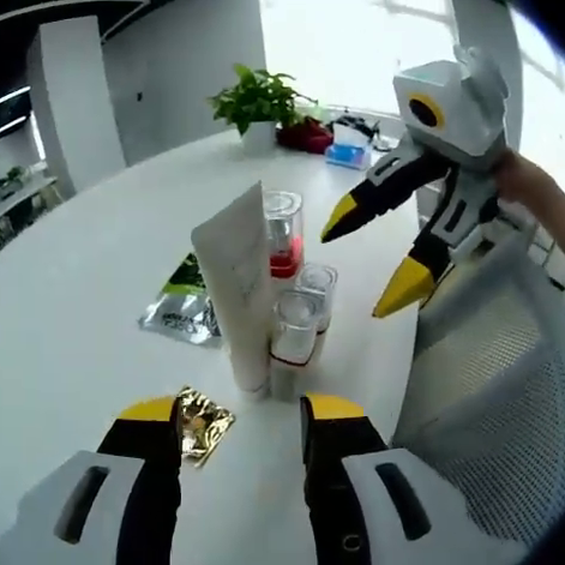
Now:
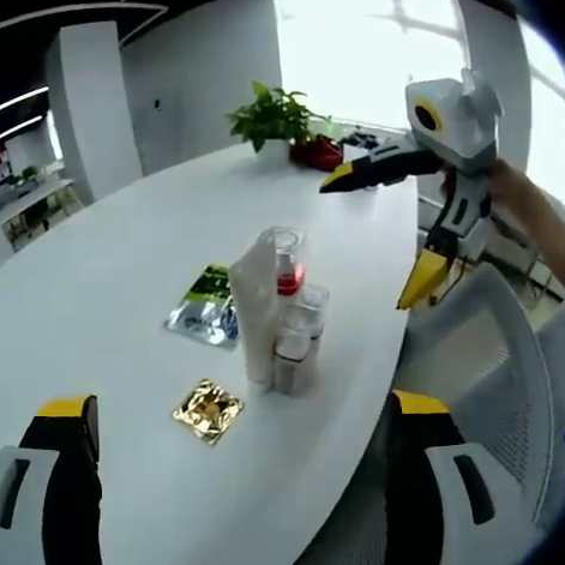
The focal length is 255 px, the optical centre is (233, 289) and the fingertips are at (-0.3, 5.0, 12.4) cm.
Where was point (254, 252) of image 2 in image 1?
[232, 214]
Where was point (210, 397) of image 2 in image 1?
[193, 409]
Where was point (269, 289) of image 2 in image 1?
[256, 269]
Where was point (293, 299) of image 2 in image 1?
[291, 282]
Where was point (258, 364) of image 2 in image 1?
[249, 368]
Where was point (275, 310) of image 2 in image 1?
[267, 297]
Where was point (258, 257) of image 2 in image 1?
[238, 221]
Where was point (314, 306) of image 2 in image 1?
[320, 290]
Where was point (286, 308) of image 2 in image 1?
[281, 295]
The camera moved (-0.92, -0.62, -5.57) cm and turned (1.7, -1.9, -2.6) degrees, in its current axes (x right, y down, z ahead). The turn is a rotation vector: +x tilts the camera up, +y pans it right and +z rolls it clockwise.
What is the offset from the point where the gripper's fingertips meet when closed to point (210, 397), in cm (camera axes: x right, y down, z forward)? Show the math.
Same point in image 1: (193, 409)
Lens distortion: noticeable, but triangulation still works here
Without the rotation = (193, 409) rotated by (-1.7, 1.9, 2.6) degrees = (195, 416)
Parallax in y = 416 - 397 = 19 px
Pixels from centre = 416 - 289 = 127 px
Depth = (focal length * move down - pixels from centre * move ahead) / parallax = (255 * (-0.62) - 127 * (-5.57)) / 19 = (-158.1 - (-707.39)) / 19 = 549.29 / 19 = 28.9 cm
Right of the camera ≈ -2.8 cm
Down from the camera ≈ 13.2 cm
From the fingertips = (right, down, depth) - fingertips = (-2.8, 13.2, 28.9) - (-0.3, 5.0, 12.4) = (-2.5, 8.2, 16.5) cm
Is that point where the fingertips would close? no
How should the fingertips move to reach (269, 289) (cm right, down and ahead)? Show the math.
Same point in image 1: (256, 269)
Lens distortion: small
Without the rotation = (256, 269) rotated by (-1.7, 1.9, 2.6) degrees = (265, 278)
Parallax in y = 278 - 289 = -11 px
Pixels from centre = 278 - 289 = -11 px
Depth = (focal length * move down - pixels from centre * move ahead) / parallax = (255 * (-0.62) - (-11) * (-5.57)) / (-11) = (-158.1 - 61.27) / (-11) = -219.37 / (-11) = 19.9 cm
Right of the camera = (x - centre x) * depth / focal length = (269 - 233) * 19.9 / 255 = 2.8 cm
Down from the camera = (y - centre y) * depth / focal length = (289 - 289) * 19.9 / 255 = 0.0 cm
From the fingertips = (right, down, depth) - fingertips = (2.8, 0.0, 19.9) - (-0.3, 5.0, 12.4) = (3.1, -5.0, 7.5) cm
Is that point where the fingertips would close? no
